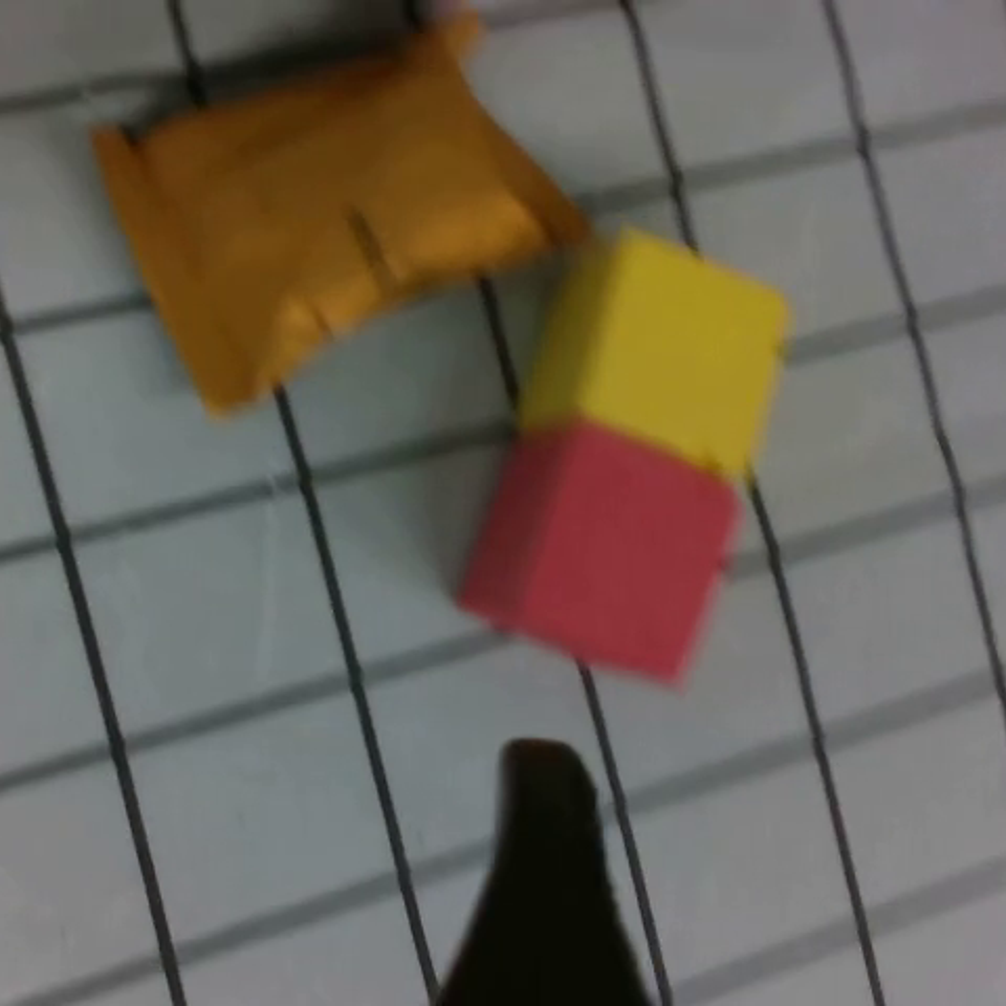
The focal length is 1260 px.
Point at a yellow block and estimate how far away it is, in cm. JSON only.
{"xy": [657, 346], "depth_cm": 24.0}
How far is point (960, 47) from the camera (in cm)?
30.3
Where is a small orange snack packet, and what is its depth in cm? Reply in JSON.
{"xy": [321, 212], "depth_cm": 24.7}
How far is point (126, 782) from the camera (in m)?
0.25
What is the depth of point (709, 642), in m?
0.28
